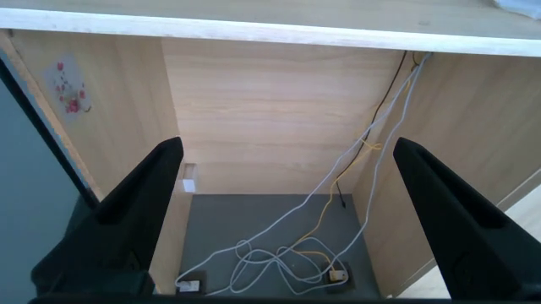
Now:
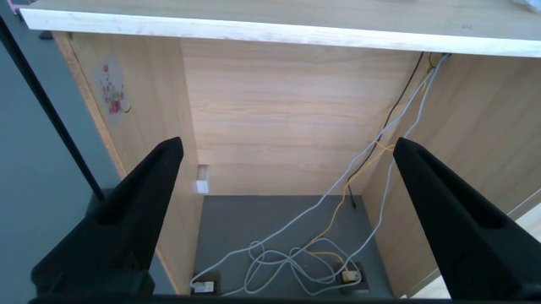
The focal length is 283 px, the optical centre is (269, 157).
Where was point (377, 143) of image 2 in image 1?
[364, 141]
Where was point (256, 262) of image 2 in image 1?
[243, 261]
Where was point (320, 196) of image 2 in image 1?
[307, 195]
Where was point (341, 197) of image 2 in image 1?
[329, 195]
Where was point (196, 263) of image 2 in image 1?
[182, 262]
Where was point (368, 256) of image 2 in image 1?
[355, 255]
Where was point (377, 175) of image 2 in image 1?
[365, 173]
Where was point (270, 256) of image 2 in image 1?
[256, 255]
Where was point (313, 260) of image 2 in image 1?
[300, 259]
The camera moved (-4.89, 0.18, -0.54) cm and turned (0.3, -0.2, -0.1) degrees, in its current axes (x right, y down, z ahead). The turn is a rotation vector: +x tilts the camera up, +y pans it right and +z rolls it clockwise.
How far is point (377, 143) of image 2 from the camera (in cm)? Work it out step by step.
Match in image 1: (364, 141)
Lens distortion: small
Corrected for the turn = (364, 141) rotated by (-0.3, 0.2, 0.1) degrees = (365, 143)
Disparity in x = 365 - 377 = -12 px
Pixels from centre = 365 - 269 = 96 px
Depth = (focal length * move right - pixels from centre * move ahead) / disparity = (283 * (-4.89) - 96 * (-0.54)) / (-12) = (-1383.87 - (-51.84)) / (-12) = -1332.03 / (-12) = 111.0 cm
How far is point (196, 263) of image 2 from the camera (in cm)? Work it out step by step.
Match in image 1: (182, 262)
Lens distortion: small
Corrected for the turn = (182, 262) rotated by (-0.3, 0.2, 0.1) degrees = (183, 263)
Disparity in x = 183 - 196 = -13 px
Pixels from centre = 183 - 269 = -86 px
Depth = (focal length * move right - pixels from centre * move ahead) / disparity = (283 * (-4.89) - (-86) * (-0.54)) / (-13) = (-1383.87 - 46.44) / (-13) = -1430.31 / (-13) = 110.0 cm
